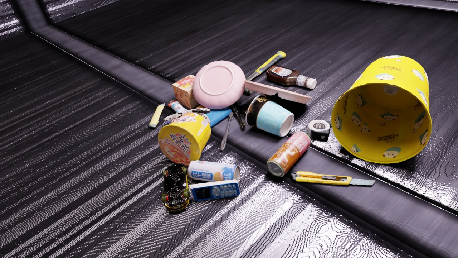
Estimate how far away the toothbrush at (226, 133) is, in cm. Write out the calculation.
Edge pixels: (232, 112), (221, 151)
Real size across the view ≈ 13.1 cm
Size in pixels = √((232 - 221)² + (151 - 112)²) = 41 px
Focal length ≈ 330 px
Depth = focal length · real size / size in pixels = 330 · 13.1 / 41 = 105.4 cm
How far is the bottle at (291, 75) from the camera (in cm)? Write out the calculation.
Edge pixels: (266, 71), (316, 84)
Real size across the view ≈ 19.4 cm
Size in pixels = √((316 - 266)² + (84 - 71)²) = 52 px
Depth = focal length · real size / size in pixels = 330 · 19.4 / 52 = 123.1 cm
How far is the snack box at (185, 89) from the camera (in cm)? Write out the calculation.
Edge pixels: (186, 76), (190, 108)
Real size across the view ≈ 12.2 cm
Size in pixels = √((190 - 186)² + (108 - 76)²) = 32 px
Depth = focal length · real size / size in pixels = 330 · 12.2 / 32 = 125.8 cm
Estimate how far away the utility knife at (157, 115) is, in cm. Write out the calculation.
Edge pixels: (163, 103), (152, 127)
Real size across the view ≈ 9.8 cm
Size in pixels = √((163 - 152)² + (127 - 103)²) = 26 px
Depth = focal length · real size / size in pixels = 330 · 9.8 / 26 = 124.4 cm
